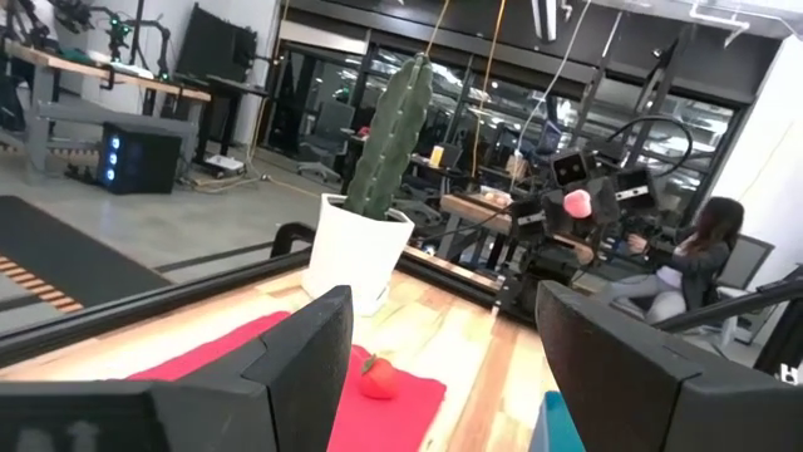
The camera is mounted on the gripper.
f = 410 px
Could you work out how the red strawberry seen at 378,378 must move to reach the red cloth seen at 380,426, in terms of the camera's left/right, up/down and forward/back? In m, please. right 0.004 m, down 0.034 m, back 0.030 m
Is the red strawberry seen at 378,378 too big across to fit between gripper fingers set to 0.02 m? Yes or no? yes
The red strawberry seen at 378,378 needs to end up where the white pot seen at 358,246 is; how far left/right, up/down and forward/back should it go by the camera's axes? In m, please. left 0.036 m, up 0.127 m, forward 0.138 m
